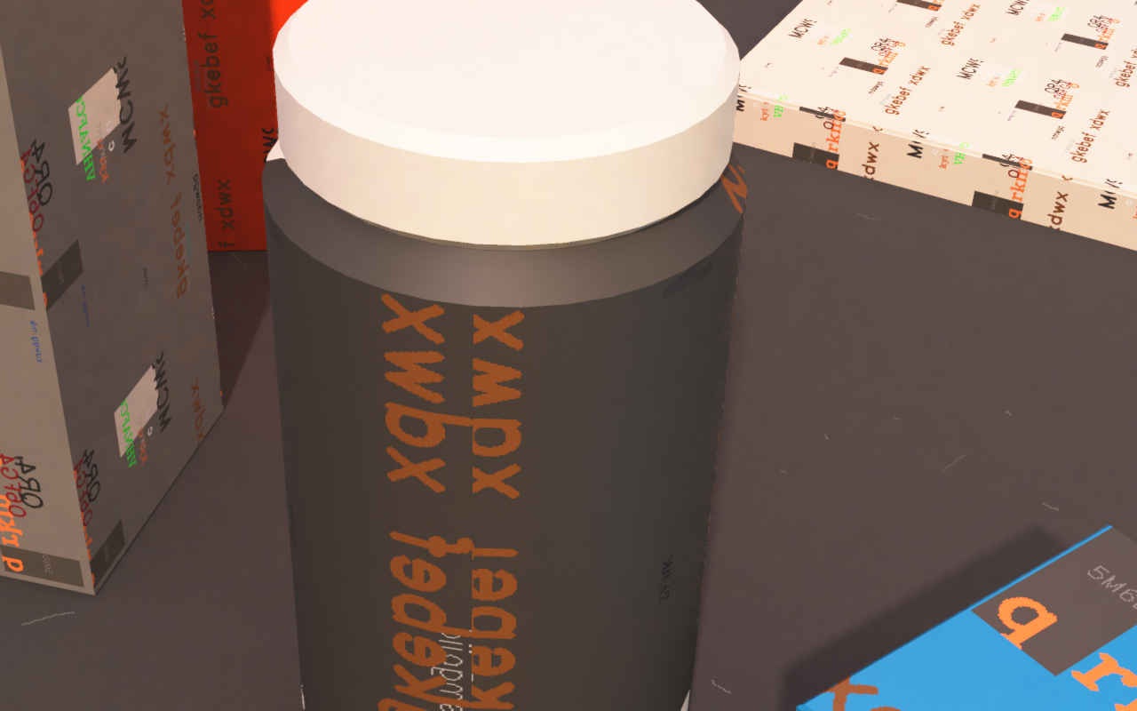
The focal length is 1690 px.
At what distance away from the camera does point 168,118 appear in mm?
314

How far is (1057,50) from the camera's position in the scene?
497 mm

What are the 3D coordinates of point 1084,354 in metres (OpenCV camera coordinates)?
(0.121, 0.000, 0.397)

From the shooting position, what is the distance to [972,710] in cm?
23.4

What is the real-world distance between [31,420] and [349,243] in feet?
0.382

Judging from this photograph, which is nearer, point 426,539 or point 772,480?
point 426,539

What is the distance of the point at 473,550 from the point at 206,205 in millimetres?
213

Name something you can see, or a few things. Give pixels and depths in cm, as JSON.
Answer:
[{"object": "jar", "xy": [501, 345], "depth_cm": 20.3}]

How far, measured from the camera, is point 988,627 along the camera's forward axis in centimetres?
24.8

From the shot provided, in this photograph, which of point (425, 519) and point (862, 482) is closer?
point (425, 519)

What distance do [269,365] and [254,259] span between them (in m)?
0.046

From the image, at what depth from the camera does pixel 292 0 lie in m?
0.382

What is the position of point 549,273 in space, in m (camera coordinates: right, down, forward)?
(-0.002, -0.010, 0.201)

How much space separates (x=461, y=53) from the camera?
20.9cm

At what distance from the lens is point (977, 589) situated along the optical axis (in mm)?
330

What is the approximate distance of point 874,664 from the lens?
24.1 centimetres

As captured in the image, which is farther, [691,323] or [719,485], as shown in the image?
[719,485]

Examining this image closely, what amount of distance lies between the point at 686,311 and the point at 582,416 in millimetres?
19
